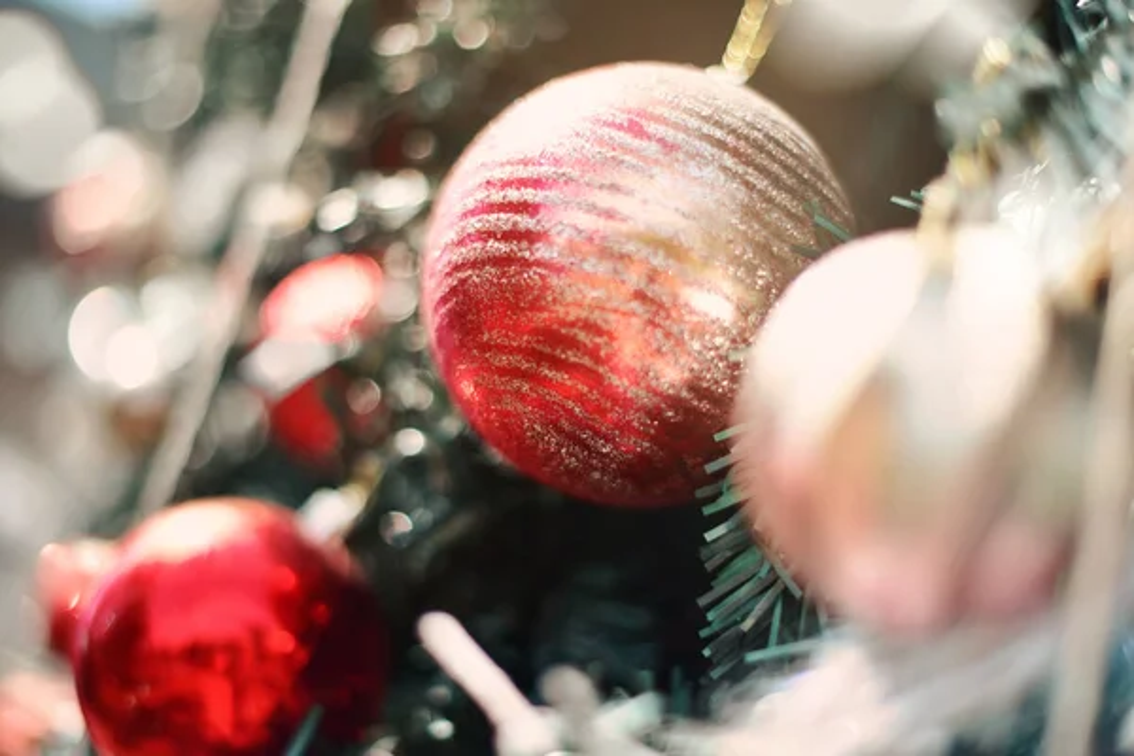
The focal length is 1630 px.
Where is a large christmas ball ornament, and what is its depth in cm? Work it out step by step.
Position in the image: (617, 271)
Edges: (518, 467), (715, 78)
Apparent span = sqrt((715 - 518)**2 + (467 - 78)**2) = 436 px
Physical span ~ 8.0 cm
Depth = focal length * physical span / apparent span = 1630 * 8.0 / 436 = 29.9 cm
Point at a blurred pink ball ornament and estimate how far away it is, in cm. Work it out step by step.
Position in the image: (917, 433)
Edges: (910, 233), (925, 630)
Apparent span = sqrt((925 - 910)**2 + (630 - 233)**2) = 397 px
Physical span ~ 5.6 cm
Depth = focal length * physical span / apparent span = 1630 * 5.6 / 397 = 23.0 cm
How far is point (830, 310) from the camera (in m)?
0.246
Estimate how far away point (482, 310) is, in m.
0.307
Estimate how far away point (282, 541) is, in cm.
36.4
